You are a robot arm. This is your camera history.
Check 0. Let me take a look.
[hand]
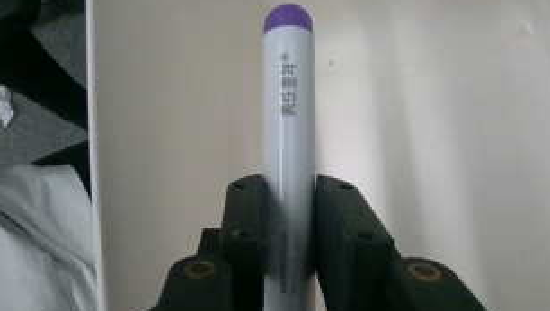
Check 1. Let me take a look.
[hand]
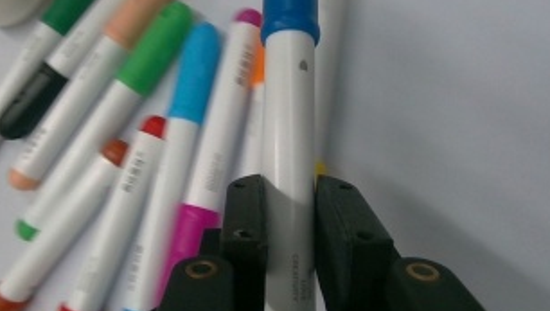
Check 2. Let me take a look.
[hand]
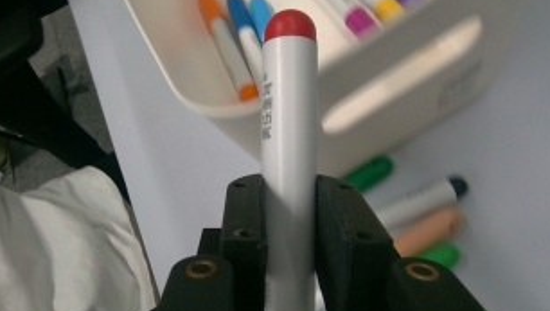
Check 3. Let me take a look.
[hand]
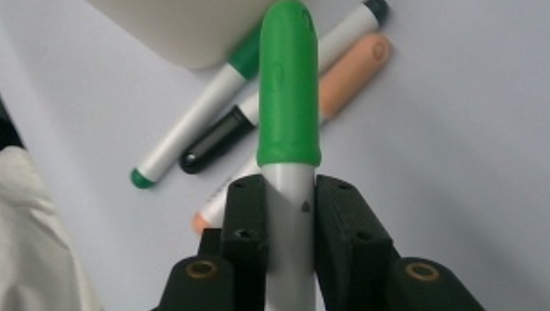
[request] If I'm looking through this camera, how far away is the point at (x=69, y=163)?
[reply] 26.4 centimeters
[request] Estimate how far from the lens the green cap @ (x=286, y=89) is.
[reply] 10.0 centimeters
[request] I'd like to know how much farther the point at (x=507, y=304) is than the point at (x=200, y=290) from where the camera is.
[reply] 9.8 centimeters
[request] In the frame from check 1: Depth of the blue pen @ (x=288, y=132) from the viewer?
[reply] 9.0 centimeters
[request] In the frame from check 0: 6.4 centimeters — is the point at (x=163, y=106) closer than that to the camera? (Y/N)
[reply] N
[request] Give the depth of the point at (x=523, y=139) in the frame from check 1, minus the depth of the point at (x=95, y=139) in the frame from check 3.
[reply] -11.8 centimeters
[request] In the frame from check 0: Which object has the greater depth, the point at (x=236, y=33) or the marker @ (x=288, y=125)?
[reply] the point at (x=236, y=33)
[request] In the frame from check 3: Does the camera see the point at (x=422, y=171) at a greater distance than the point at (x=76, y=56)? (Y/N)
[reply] N
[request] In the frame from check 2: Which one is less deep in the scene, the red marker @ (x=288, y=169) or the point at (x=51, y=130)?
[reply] the red marker @ (x=288, y=169)
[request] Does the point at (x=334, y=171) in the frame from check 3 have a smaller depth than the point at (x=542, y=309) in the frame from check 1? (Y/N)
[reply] N
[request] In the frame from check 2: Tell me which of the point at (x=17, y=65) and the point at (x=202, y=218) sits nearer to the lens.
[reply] the point at (x=202, y=218)
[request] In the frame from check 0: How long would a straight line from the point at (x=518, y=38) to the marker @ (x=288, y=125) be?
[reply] 17.5 centimeters
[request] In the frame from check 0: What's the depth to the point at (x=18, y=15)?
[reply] 28.6 centimeters
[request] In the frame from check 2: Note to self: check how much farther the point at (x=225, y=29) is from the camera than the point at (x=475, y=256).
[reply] 9.8 centimeters
